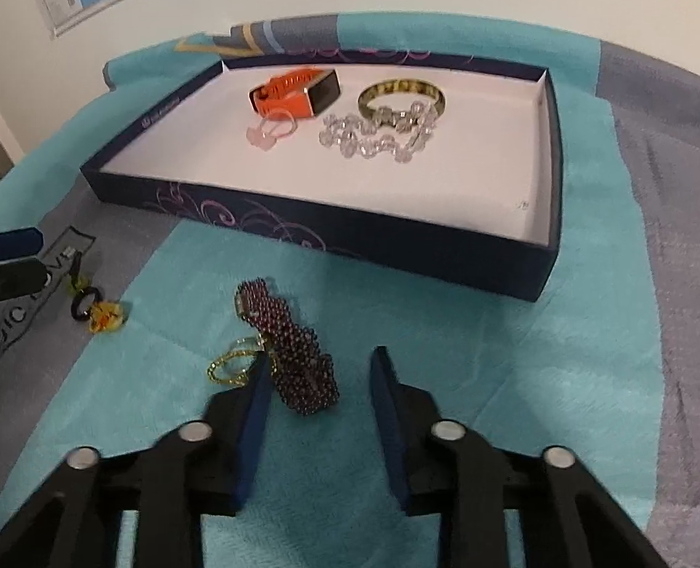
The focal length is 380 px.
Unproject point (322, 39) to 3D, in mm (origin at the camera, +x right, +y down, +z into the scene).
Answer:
(-23, -251, 327)

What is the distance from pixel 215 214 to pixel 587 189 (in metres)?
0.203

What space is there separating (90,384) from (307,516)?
11.8 centimetres

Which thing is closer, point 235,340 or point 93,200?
point 235,340

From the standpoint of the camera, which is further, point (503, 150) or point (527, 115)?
point (527, 115)

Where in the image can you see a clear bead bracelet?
(370,137)

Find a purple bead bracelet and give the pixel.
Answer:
[293, 353]

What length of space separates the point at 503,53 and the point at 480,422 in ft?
1.010

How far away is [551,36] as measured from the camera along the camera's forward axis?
0.795 feet

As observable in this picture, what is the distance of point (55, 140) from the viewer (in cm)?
36.2

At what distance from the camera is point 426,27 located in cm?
28.3

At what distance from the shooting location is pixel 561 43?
9.46 inches

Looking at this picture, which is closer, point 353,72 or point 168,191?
point 168,191

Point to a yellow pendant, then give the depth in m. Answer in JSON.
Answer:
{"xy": [107, 318], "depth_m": 0.154}

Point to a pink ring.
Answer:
(269, 131)

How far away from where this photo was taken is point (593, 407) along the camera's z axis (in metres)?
0.110

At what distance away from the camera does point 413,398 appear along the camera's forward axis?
0.093 m

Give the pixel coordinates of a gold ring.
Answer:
[229, 366]

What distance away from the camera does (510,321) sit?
13.7 centimetres

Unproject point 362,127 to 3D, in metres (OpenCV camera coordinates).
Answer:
(0.009, -0.101, 0.230)

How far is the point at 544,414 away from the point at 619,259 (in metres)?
0.087

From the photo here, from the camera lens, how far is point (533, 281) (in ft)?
0.428

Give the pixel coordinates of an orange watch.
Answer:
(293, 91)
